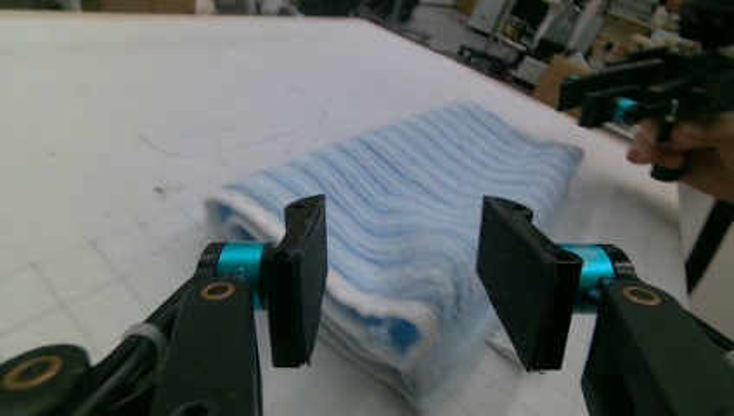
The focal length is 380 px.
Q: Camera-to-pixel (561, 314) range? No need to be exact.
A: Close to 71 millimeters.
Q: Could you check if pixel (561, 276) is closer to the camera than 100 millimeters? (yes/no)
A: Yes
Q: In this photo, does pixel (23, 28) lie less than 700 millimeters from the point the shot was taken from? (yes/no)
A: Yes
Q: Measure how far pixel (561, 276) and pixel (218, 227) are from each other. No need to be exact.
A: Straight line: 142 millimeters.
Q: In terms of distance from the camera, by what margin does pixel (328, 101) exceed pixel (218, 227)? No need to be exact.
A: 162 millimeters.
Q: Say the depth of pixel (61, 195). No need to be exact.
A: Roughly 168 millimeters from the viewpoint.
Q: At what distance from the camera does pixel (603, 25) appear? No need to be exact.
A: It's about 3349 millimeters away.
